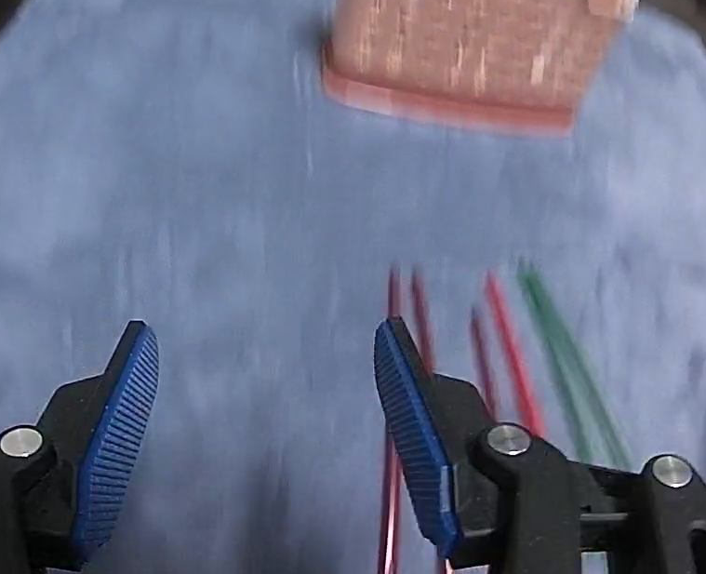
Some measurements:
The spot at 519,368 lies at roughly 27 centimeters from the camera.
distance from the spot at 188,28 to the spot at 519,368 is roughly 31 centimeters
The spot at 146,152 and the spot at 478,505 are 27 centimeters apart.
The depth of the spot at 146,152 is 29 centimeters.
